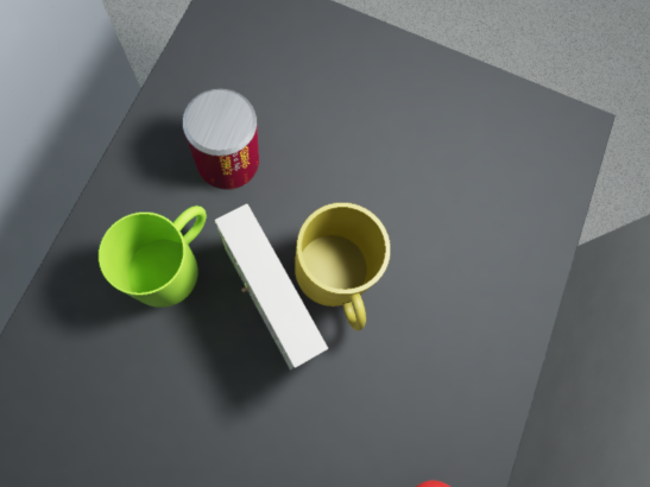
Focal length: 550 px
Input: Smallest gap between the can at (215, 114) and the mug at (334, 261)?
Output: About 4 in.
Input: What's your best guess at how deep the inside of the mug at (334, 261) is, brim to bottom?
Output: About 4 in.
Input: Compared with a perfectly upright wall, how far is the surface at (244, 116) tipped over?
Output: About 90°.
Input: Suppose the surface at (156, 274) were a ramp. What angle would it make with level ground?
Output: About 0°.
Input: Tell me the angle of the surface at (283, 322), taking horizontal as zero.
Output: About 0°.
